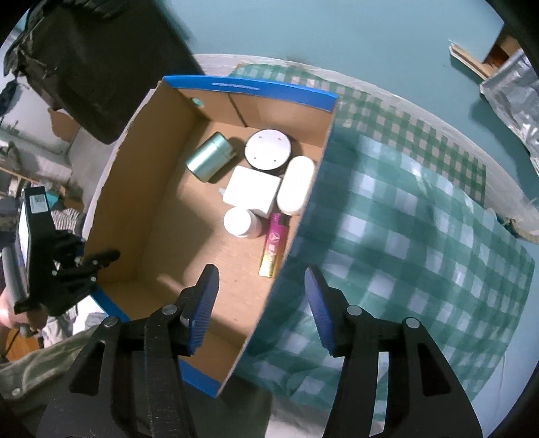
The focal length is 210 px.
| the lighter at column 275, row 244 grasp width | 0.025 m |
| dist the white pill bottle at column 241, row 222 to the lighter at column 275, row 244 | 0.058 m |
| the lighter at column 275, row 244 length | 0.079 m |
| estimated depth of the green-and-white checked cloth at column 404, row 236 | 0.225 m |
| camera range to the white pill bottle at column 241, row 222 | 0.211 m |
